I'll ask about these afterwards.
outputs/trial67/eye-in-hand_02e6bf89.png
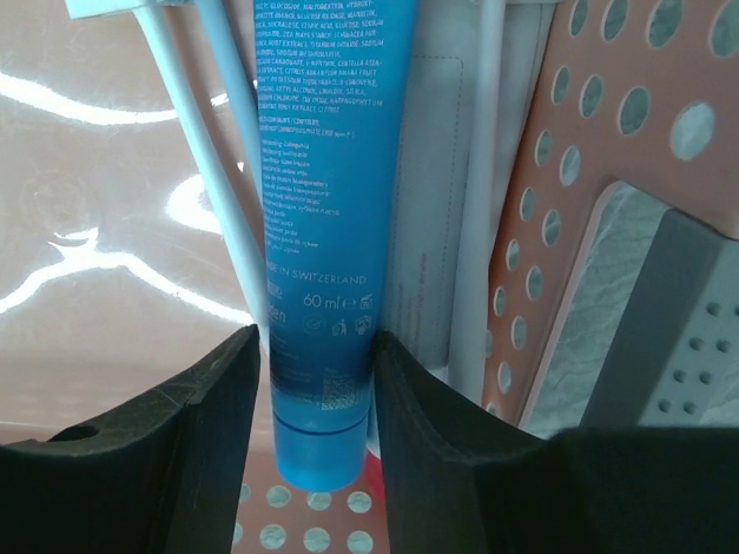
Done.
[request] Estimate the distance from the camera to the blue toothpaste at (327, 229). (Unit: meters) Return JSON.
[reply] {"value_m": 0.121}
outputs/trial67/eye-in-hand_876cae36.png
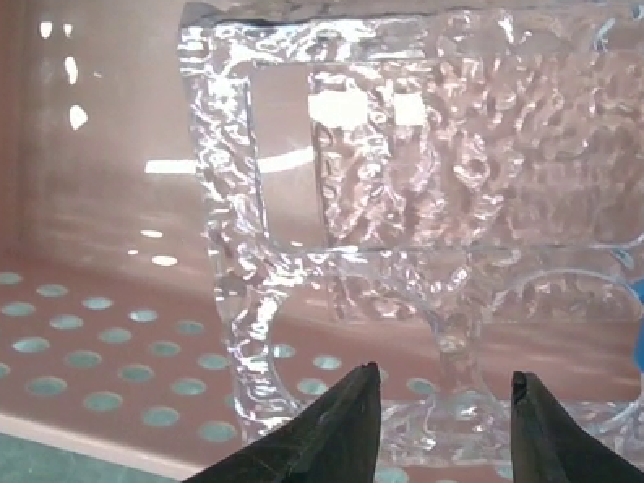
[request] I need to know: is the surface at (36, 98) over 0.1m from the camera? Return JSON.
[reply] {"value": true}
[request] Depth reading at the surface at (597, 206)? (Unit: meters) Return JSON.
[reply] {"value_m": 0.128}
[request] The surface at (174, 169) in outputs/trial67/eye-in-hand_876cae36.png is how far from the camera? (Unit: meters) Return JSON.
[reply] {"value_m": 0.241}
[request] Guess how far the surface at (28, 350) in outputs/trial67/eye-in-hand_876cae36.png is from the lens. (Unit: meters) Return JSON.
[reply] {"value_m": 0.206}
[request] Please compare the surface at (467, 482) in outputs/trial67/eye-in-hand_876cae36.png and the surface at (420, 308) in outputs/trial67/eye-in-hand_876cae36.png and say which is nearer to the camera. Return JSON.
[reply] {"value": "surface at (420, 308) in outputs/trial67/eye-in-hand_876cae36.png"}
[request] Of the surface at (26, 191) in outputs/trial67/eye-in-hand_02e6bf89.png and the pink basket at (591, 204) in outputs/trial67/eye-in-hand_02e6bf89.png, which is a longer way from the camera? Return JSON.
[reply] {"value": "surface at (26, 191) in outputs/trial67/eye-in-hand_02e6bf89.png"}
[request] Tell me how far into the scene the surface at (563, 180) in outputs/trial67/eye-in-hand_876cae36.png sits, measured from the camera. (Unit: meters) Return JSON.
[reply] {"value_m": 0.129}
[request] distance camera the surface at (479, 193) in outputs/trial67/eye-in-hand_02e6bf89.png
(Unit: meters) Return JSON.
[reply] {"value_m": 0.127}
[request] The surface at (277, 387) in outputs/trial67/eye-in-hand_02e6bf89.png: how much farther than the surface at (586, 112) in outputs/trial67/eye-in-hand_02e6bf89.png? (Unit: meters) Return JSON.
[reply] {"value_m": 0.032}
